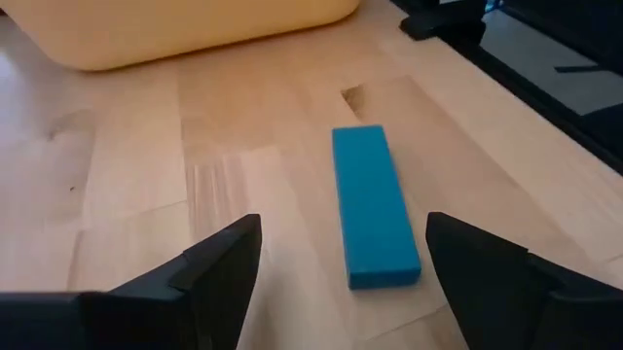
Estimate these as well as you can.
The long blue block at pixel <375, 205> sits twelve centimetres from the camera.
The long blue block at pixel <375, 205> lies at a distance from point <296, 218> of about three centimetres.
Of point <170, 183> and point <309, 308>, the one with the larger depth is point <170, 183>.
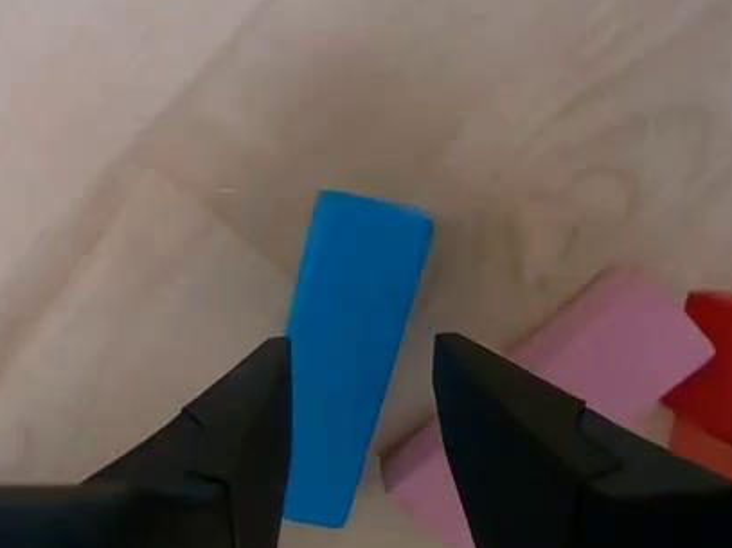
The blue block at pixel <357, 281> sits twelve centimetres from the camera.
Point <240, 36> lies at a distance from the pink block at pixel <587, 344> of about ten centimetres.
Of point <531, 241> and point <240, 36>, the one with the larger depth is point <531, 241>.
